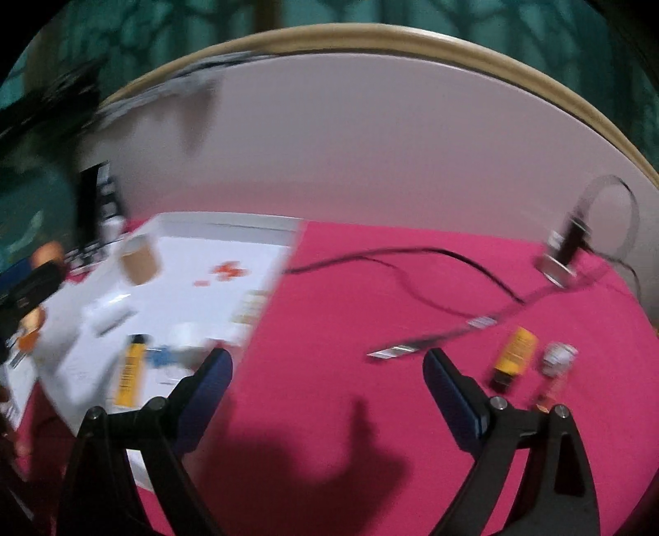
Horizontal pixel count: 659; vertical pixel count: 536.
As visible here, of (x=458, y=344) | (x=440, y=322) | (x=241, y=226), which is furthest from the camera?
(x=241, y=226)

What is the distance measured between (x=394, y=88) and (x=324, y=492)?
1.336ft

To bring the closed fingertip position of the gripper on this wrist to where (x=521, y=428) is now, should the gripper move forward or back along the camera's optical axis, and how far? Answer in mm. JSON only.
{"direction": "back", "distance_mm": 79}

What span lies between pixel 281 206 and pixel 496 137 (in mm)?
339

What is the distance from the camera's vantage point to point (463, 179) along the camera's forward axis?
12.09 inches

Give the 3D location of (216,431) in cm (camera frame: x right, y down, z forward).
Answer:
(-8.4, 11.6, 15.4)

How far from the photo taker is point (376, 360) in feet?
0.670

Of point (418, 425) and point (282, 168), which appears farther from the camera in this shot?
point (282, 168)

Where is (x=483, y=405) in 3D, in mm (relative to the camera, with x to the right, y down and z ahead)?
(52, 43, 66)

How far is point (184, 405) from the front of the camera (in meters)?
0.066

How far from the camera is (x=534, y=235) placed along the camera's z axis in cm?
33.4

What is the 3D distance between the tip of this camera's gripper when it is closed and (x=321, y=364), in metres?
0.082

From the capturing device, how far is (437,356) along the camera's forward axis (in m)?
0.098

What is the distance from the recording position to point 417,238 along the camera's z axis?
1.135ft

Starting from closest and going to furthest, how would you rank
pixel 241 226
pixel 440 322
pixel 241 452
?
pixel 241 452 < pixel 440 322 < pixel 241 226

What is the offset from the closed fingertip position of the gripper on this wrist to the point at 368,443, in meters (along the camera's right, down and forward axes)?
(0.028, 0.080, 0.022)

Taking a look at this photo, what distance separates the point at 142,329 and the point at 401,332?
0.878 ft

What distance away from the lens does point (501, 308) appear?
238mm

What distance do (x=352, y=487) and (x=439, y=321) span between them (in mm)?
171

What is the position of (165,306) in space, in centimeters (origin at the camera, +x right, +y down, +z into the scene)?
(-18.2, 3.2, 24.3)

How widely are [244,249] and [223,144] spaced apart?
0.544 ft

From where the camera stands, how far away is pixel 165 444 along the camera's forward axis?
4.8cm

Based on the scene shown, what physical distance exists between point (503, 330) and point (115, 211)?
60.9 centimetres

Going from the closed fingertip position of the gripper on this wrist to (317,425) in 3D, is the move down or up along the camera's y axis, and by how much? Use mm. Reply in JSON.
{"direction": "down", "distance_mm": 71}

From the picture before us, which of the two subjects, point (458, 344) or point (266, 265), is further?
point (266, 265)

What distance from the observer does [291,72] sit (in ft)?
0.797
